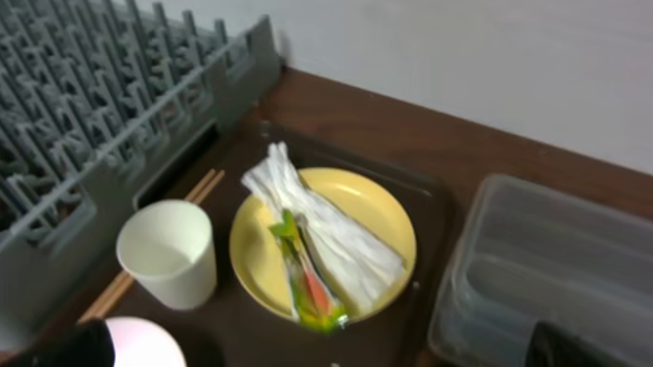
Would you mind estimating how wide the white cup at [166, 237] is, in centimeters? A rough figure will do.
approximately 10 cm

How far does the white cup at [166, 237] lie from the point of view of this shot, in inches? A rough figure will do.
approximately 15 in

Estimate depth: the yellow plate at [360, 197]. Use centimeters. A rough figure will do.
approximately 47 cm

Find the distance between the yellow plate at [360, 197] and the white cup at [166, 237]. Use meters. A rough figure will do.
approximately 0.21 m

